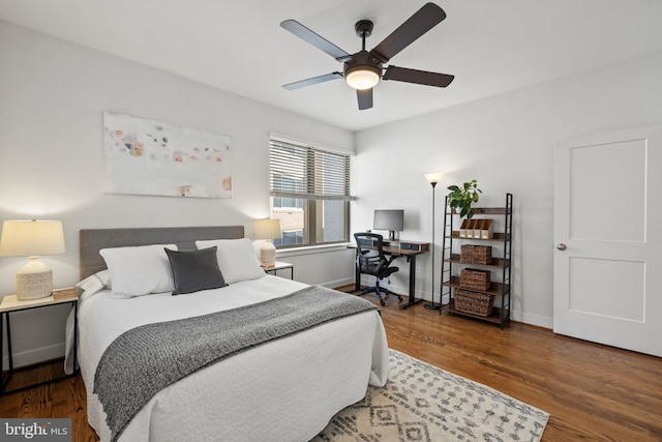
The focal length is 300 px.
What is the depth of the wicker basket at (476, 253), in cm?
361.8
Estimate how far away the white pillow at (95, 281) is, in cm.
240.8
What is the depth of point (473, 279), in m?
3.583
